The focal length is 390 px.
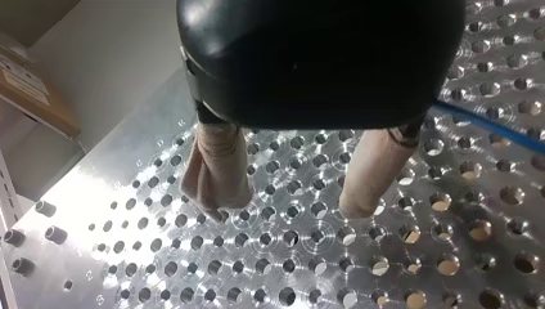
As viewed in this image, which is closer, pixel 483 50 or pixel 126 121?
pixel 483 50

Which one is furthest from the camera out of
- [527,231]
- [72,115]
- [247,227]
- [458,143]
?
[72,115]

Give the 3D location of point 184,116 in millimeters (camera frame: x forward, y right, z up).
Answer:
(272, -64, 35)

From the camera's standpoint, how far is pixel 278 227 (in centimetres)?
20.4

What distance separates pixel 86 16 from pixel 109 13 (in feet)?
0.567

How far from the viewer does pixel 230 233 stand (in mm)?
213

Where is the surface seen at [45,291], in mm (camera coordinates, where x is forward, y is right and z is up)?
(245, -145, -78)

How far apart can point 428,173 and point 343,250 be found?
54 mm

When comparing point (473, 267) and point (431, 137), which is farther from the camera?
point (431, 137)

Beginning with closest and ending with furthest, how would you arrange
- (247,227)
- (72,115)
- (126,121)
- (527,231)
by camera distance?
(527,231)
(247,227)
(126,121)
(72,115)

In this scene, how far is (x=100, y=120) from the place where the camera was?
144.5cm

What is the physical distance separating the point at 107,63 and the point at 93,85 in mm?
113

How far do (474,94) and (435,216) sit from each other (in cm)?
6.7

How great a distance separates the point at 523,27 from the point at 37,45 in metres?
2.269

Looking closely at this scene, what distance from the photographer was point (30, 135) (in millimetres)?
1286

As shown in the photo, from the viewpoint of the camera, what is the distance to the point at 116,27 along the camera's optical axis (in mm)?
1724

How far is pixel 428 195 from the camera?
0.180 meters

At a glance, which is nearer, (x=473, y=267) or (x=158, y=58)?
(x=473, y=267)

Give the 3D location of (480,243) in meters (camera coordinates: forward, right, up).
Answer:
(0.162, 0.084, -0.032)

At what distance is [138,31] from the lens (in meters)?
1.639

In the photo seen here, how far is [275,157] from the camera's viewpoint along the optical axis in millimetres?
225

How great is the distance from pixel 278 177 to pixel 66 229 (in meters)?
0.155

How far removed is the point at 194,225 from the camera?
8.87 inches
